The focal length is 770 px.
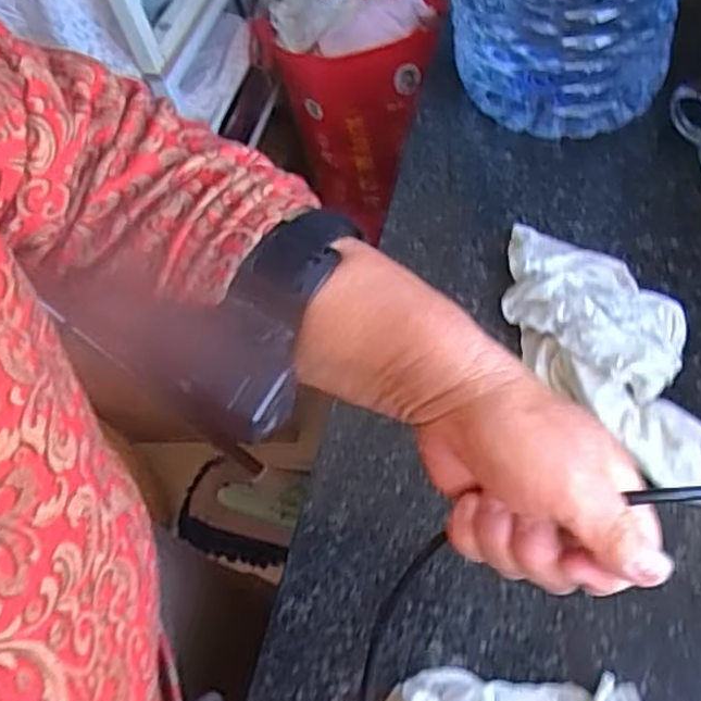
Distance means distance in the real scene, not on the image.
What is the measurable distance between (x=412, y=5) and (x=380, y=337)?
77.9 cm

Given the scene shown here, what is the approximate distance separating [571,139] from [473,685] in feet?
1.634

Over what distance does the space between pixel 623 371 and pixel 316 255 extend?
0.293 m

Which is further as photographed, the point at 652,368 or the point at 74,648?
the point at 652,368

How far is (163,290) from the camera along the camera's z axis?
35.3cm

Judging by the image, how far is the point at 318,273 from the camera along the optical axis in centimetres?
33.7

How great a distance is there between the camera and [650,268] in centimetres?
64.2

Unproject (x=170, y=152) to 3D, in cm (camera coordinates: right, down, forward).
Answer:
(-7.4, -8.9, 34.9)

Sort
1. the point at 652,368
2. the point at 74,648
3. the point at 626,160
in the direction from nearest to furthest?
the point at 74,648
the point at 652,368
the point at 626,160

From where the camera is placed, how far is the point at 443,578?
53.9 cm

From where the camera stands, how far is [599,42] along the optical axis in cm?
61.8

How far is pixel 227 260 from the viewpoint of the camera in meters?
0.336

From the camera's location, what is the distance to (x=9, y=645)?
254 millimetres

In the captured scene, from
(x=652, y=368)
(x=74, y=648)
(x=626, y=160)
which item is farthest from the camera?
(x=626, y=160)

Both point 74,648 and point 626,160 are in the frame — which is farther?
point 626,160

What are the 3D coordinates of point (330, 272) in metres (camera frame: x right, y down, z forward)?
(-0.005, -0.036, 0.339)

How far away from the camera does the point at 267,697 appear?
1.741ft

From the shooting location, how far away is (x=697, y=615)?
0.496 meters

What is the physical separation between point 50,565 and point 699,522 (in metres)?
0.422

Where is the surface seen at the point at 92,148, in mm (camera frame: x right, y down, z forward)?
(-102, -87, 337)

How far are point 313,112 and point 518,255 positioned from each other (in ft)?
1.672

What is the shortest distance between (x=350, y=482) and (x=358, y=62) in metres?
0.610
